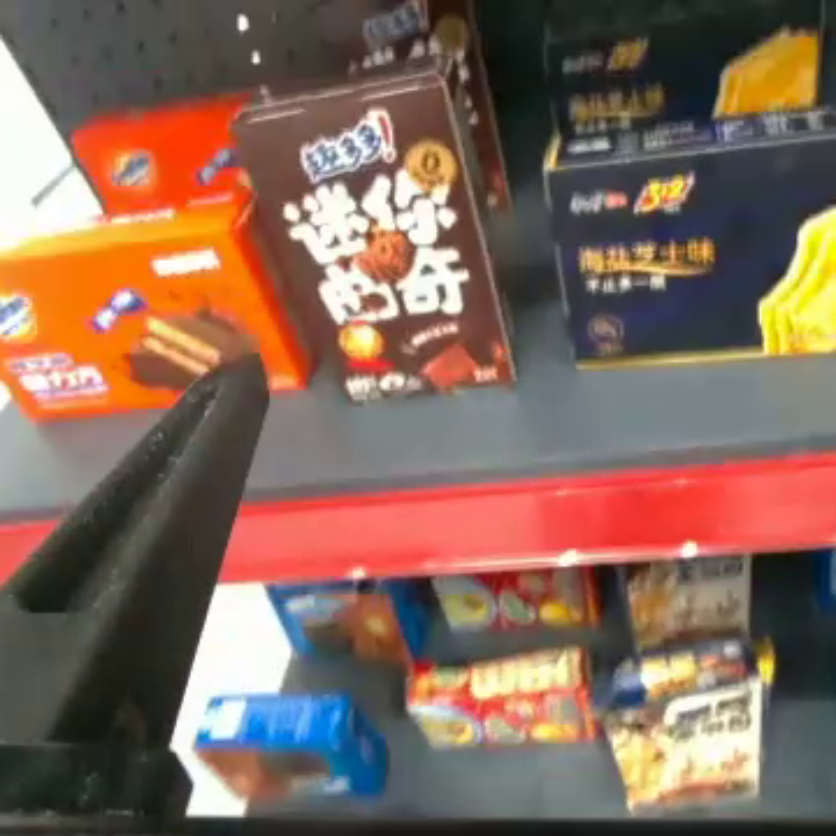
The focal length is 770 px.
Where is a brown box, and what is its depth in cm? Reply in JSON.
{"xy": [354, 152], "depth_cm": 30.3}
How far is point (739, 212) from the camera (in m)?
0.32
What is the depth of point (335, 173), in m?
0.31
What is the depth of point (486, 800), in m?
0.63
